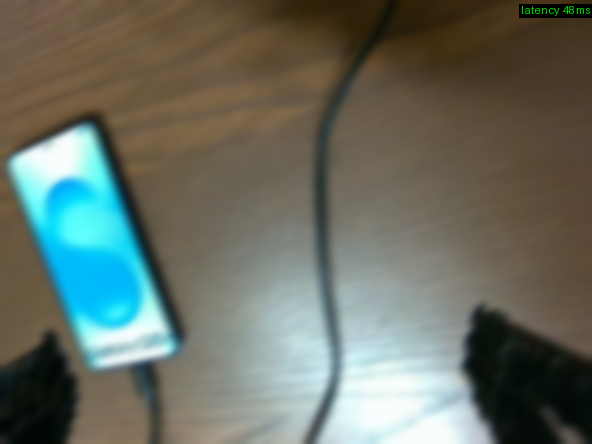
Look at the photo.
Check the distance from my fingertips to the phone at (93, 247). Roughly 19.3 centimetres
